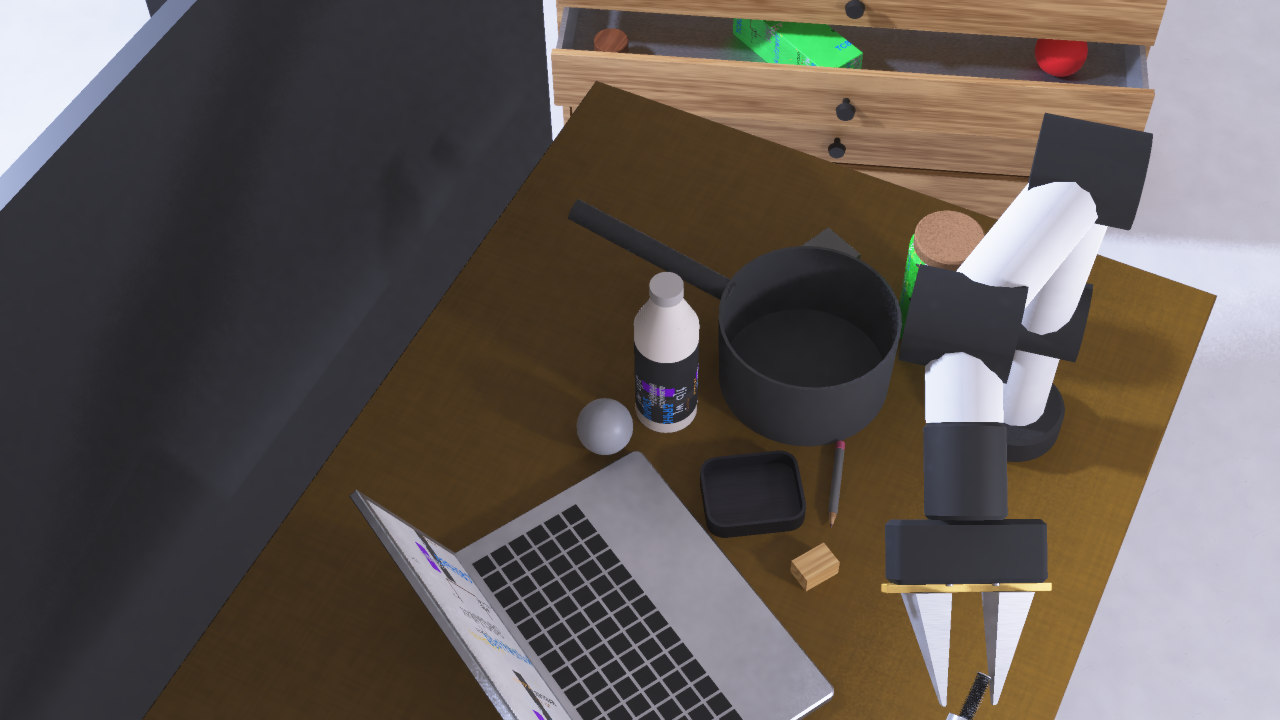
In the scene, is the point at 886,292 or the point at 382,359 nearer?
the point at 886,292

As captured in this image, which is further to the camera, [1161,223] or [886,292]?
[1161,223]

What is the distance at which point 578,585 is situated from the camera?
1.580 metres

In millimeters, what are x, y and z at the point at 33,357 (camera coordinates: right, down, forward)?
(-446, -2, 1308)

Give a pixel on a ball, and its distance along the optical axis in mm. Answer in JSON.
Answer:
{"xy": [604, 426], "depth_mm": 1638}

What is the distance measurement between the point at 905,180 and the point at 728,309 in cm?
117.7

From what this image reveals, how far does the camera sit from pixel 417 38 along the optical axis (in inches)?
66.60

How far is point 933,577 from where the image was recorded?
1224 millimetres

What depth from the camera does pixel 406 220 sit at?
1.815m

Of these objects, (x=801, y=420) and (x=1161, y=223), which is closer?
(x=801, y=420)

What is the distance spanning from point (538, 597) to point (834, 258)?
434mm

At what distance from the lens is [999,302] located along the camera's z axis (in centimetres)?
122.2

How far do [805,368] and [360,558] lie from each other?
463mm

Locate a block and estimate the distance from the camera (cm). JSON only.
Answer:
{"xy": [814, 566], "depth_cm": 158.2}

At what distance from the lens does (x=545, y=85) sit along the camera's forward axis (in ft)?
6.649

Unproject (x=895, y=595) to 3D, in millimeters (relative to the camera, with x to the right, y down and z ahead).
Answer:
(228, 210, 1585)

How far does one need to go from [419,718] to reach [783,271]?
0.551m

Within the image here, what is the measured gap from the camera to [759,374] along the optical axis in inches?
63.54

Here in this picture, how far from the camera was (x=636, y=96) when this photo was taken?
1.958 metres
